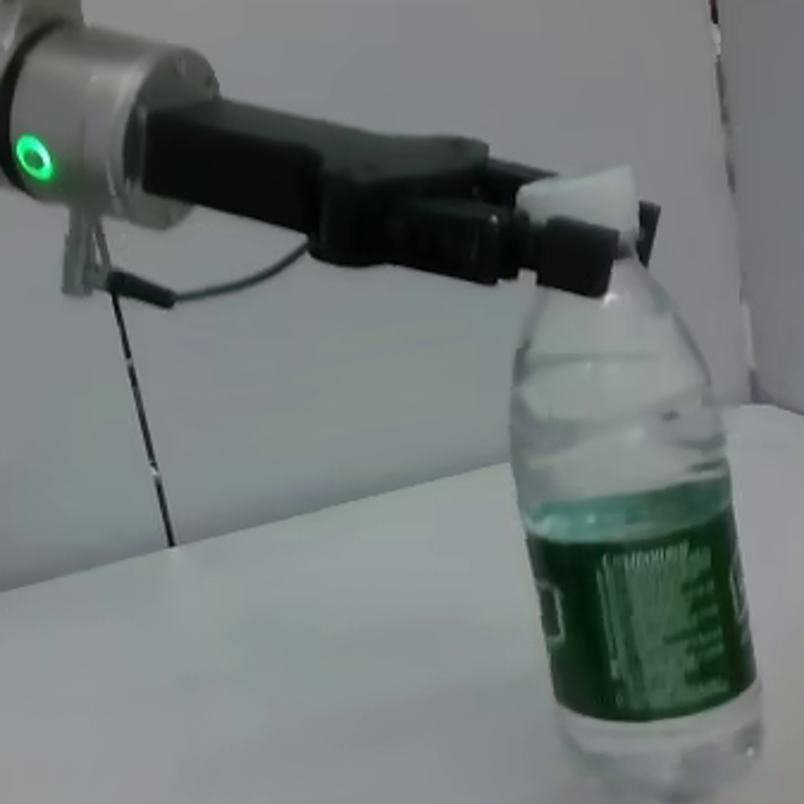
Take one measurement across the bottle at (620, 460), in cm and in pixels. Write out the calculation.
True span ≈ 17.6 cm
Edges: (580, 180), (669, 799)
Apparent span = √((669 - 580)² + (799 - 180)²) = 625 px
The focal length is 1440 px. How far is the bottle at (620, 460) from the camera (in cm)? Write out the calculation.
Depth = focal length · true span / apparent span = 1440 · 17.6 / 625 = 40.6 cm
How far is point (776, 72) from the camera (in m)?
0.854
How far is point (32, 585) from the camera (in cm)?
87.0
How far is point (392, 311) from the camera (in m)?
0.893
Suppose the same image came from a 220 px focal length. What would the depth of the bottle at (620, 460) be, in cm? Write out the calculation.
Depth = focal length · true span / apparent span = 220 · 17.6 / 625 = 6.2 cm
